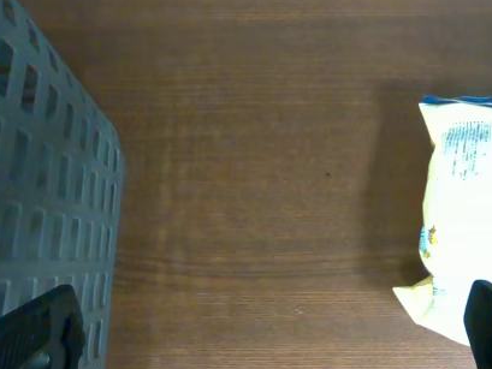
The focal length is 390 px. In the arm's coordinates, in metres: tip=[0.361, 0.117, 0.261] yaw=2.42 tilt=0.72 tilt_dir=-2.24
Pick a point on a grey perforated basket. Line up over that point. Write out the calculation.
Grey perforated basket: at (7, 161)
Going straight down, the gripper lands at: (288, 281)
Error right in the picture: about -0.130 m
Error up in the picture: about 0.058 m
Picture right, in the arm's axes = (cos(yaw), sin(yaw)) = (cos(2.42), sin(2.42)) = (-0.751, 0.661)
Picture up, in the arm's axes = (-sin(yaw), cos(yaw)) = (-0.661, -0.751)
Move = error right * picture right + error up * picture up = -0.130 * (-0.751, 0.661) + 0.058 * (-0.661, -0.751) = (0.059, -0.129) m
New position = tip + move = (0.361, 0.117) + (0.059, -0.129) = (0.420, -0.012) m
Length of the move = sqrt(0.059^2 + (-0.129)^2) = 0.142 m
Lined up already (within 0.02 m)? 0.142 >= 0.02, so no
